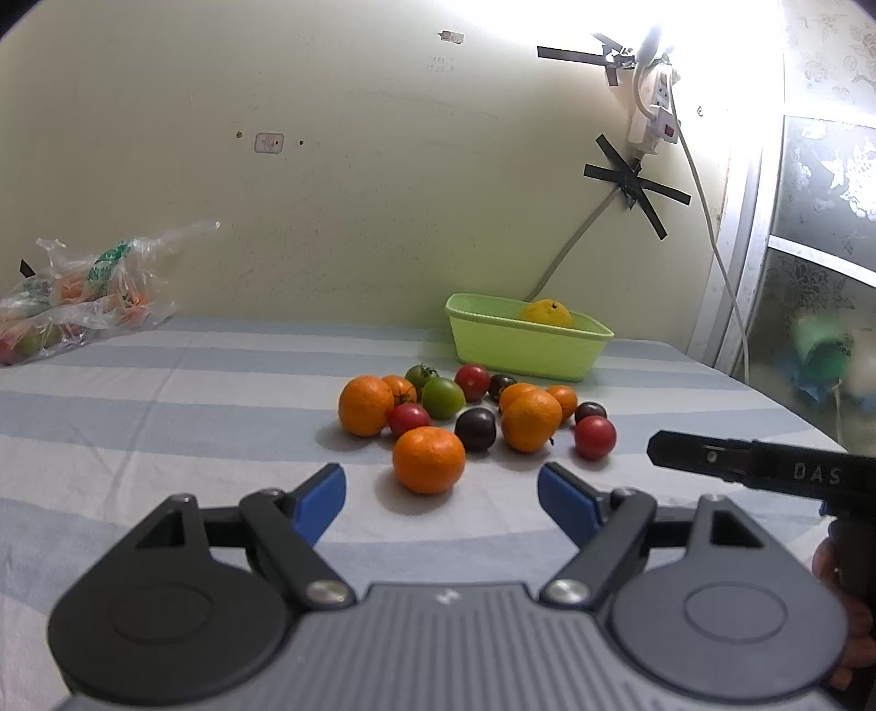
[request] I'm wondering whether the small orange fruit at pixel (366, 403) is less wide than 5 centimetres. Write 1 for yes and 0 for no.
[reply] 1
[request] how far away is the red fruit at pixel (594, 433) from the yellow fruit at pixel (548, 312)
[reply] 23.9 centimetres.
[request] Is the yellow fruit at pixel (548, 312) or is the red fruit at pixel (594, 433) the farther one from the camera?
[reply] The yellow fruit.
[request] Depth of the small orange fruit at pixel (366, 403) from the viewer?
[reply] 24.0 centimetres.
